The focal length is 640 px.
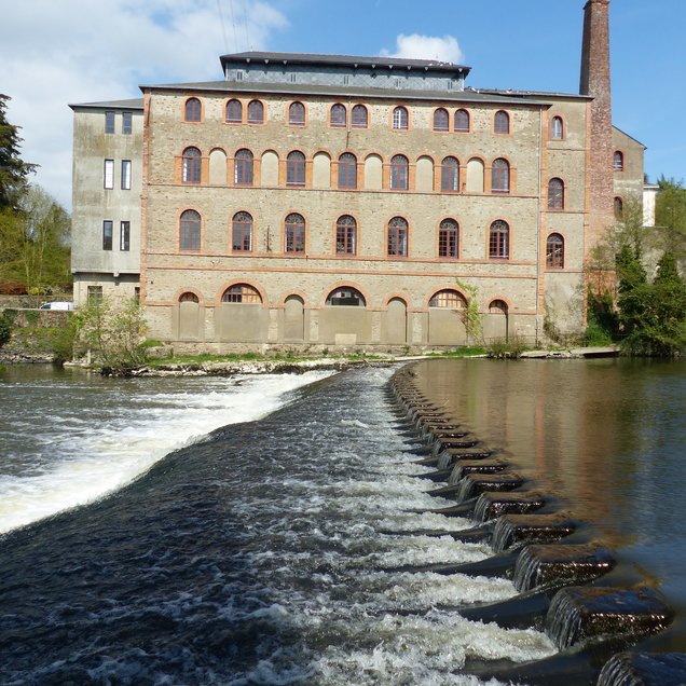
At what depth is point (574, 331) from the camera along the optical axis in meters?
33.5

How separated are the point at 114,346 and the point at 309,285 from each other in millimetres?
9476

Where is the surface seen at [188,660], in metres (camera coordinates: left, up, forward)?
(0.89, -1.82, 3.68)

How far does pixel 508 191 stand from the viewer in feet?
106

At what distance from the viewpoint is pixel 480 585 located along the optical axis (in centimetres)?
447

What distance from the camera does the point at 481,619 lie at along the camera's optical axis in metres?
3.98

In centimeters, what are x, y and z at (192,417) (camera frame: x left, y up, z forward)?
(334, -166, 1424)

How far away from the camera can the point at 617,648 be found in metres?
3.46

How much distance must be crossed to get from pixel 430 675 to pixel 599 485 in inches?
164

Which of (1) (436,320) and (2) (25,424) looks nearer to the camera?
(2) (25,424)

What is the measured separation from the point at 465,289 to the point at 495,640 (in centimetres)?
2905

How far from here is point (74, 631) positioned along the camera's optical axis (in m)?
4.06

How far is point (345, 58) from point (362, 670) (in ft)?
121

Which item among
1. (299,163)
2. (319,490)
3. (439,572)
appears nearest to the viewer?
(439,572)

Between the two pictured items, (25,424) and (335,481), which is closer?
(335,481)

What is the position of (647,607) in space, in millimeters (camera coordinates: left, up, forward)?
(-1782, -1548, 3756)

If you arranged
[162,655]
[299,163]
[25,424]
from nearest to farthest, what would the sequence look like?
[162,655], [25,424], [299,163]

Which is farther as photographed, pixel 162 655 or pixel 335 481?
pixel 335 481

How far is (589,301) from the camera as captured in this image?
34.2 meters

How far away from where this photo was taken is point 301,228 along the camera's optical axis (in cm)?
3173

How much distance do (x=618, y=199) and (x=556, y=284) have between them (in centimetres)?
1099

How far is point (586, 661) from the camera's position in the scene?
11.1 ft

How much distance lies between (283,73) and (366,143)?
7.09m
